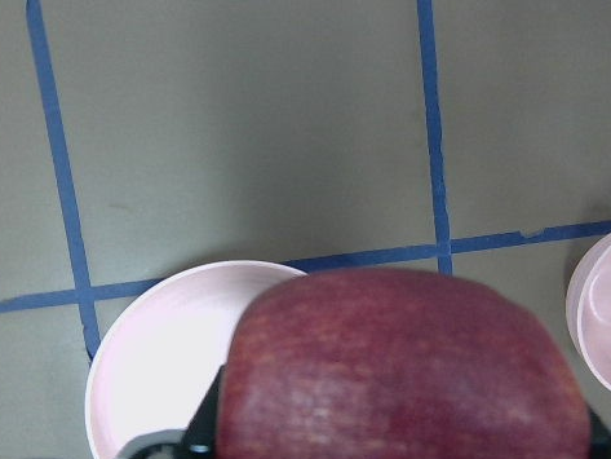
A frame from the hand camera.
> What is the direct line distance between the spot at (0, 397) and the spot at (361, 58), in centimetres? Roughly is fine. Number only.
33
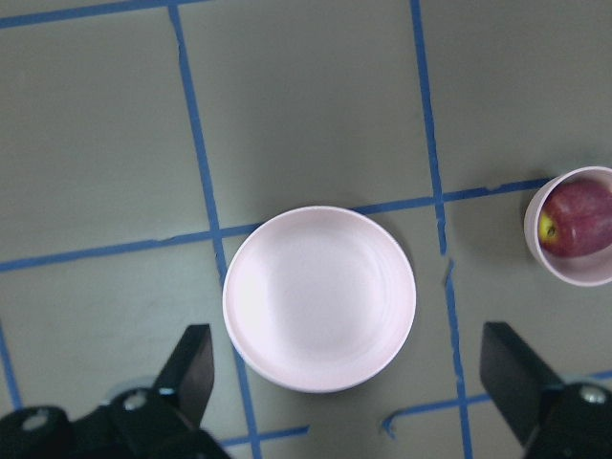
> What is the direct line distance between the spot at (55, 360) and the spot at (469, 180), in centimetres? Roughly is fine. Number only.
48
